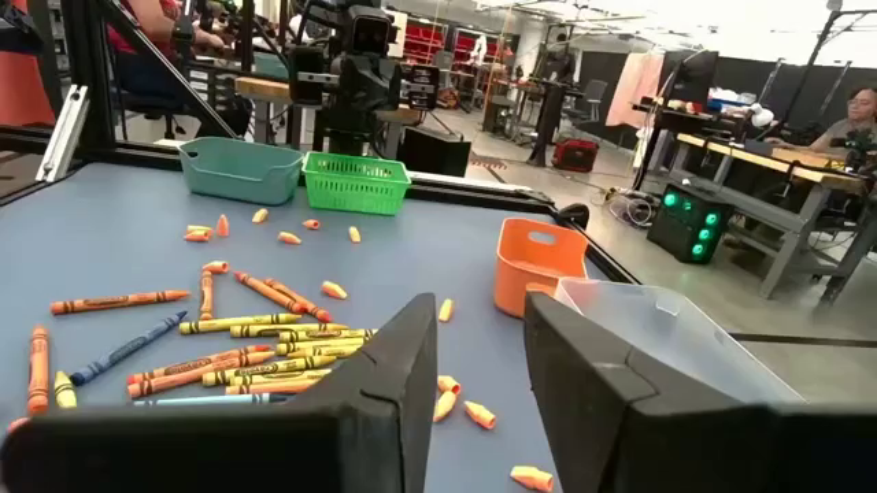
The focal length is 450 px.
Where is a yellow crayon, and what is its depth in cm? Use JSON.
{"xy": [206, 326], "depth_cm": 34.5}
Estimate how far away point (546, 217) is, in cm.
78.2
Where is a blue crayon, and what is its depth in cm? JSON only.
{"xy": [99, 364], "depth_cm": 29.3}
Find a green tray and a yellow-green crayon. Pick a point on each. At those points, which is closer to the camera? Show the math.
Green tray: pixel (354, 184), depth ≈ 62.4 cm
Yellow-green crayon: pixel (293, 336), depth ≈ 35.3 cm
Depths: 35.3 < 62.4
Answer: yellow-green crayon
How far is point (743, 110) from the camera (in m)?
3.394
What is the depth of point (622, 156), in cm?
492.7
